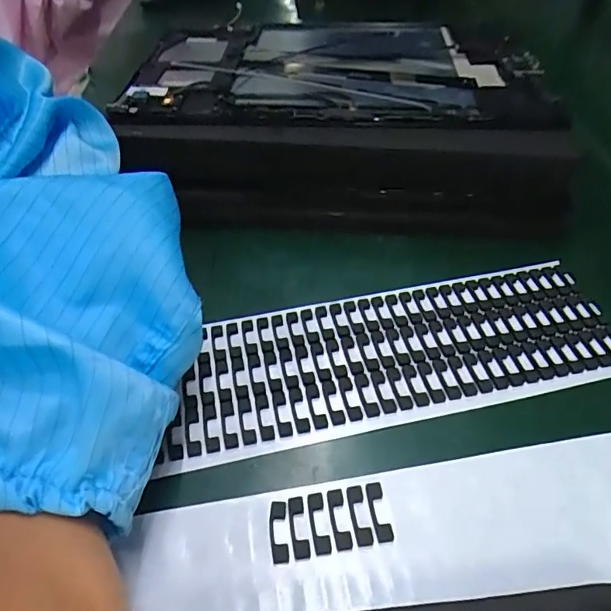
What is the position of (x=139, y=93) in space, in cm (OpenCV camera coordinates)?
(-9.0, -11.5, 27.2)

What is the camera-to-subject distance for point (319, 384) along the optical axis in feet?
0.681

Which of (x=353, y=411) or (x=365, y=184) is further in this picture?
(x=365, y=184)

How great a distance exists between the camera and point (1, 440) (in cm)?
13.2

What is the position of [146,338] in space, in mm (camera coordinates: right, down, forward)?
(-55, 11, 171)

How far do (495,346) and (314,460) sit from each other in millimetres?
96

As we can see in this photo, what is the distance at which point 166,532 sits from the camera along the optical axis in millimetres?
168

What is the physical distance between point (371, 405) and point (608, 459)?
0.088 metres

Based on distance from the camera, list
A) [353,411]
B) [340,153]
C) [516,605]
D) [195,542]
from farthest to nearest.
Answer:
[340,153], [353,411], [195,542], [516,605]

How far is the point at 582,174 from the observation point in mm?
241

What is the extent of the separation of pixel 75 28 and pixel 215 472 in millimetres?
754

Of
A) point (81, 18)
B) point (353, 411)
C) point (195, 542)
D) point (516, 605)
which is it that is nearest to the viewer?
point (516, 605)

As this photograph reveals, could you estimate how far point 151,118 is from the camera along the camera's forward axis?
10.28 inches

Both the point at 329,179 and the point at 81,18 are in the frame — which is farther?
the point at 81,18

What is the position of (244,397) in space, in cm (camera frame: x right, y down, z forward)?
(-2.5, 3.8, 20.4)

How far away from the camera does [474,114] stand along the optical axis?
10.20 inches

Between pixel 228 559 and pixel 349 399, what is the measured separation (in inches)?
2.89

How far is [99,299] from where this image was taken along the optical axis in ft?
0.548

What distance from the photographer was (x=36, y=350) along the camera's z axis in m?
0.133

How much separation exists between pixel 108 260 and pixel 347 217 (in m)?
0.144

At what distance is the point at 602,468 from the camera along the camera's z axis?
18.2 cm

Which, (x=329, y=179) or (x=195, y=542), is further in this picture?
(x=329, y=179)

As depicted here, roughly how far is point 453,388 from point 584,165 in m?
0.127
